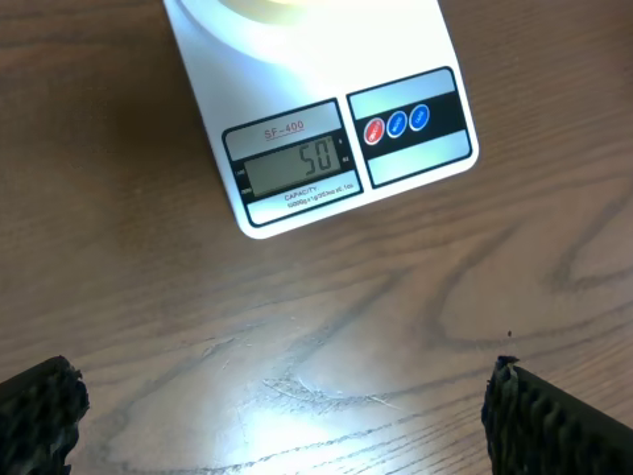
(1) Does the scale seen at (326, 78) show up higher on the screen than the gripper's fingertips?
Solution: Yes.
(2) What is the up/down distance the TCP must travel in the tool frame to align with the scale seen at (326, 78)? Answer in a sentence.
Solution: Nudge it 4.7 cm up.
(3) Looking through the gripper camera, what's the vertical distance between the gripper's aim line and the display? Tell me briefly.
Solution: 0.5 cm up relative to the gripper axis.
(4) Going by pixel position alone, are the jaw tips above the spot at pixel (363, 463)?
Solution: Yes.
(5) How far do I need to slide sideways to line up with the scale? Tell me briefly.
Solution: Looks like 2.1 cm to the right.
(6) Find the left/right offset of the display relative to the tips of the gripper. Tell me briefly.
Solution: About 1.0 cm to the right, I think.
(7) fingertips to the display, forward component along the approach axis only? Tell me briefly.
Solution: Roughly 16.2 cm ahead of the tips.
